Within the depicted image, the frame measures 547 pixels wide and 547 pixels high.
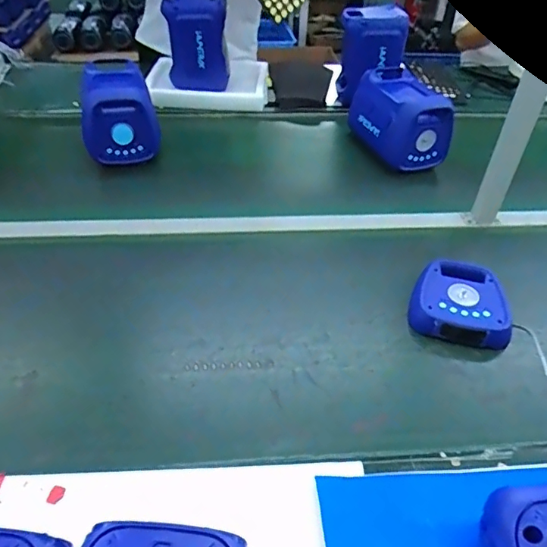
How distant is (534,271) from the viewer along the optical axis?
99.7 centimetres

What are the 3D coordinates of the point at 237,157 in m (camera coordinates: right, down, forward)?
(-0.095, -0.307, 1.322)

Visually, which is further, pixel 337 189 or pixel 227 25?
pixel 337 189

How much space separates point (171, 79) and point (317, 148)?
427 mm

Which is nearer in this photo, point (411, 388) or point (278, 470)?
point (278, 470)

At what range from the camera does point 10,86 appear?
128.6 centimetres

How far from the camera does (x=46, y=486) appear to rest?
604mm

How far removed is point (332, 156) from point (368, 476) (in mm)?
970

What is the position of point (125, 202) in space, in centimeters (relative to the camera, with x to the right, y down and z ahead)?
(-36.4, -17.4, 122.4)

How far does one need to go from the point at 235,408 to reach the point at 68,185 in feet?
2.40

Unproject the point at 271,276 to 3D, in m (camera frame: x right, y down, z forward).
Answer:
(-0.004, 0.006, 0.936)

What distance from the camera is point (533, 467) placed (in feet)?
2.11

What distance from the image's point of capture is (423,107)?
1.03 m

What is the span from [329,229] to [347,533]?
1.968ft

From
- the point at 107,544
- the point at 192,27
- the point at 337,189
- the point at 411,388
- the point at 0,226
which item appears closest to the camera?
the point at 107,544

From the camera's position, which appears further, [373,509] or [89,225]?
[89,225]

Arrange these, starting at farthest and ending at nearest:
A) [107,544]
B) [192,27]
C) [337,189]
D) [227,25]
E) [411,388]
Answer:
[337,189], [227,25], [192,27], [411,388], [107,544]

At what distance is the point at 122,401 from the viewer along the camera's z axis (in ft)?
2.34

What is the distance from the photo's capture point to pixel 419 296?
2.699ft

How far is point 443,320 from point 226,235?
17.21 inches

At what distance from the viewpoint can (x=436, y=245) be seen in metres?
1.03

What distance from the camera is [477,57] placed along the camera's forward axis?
5.260ft

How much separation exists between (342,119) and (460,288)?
2.205 feet
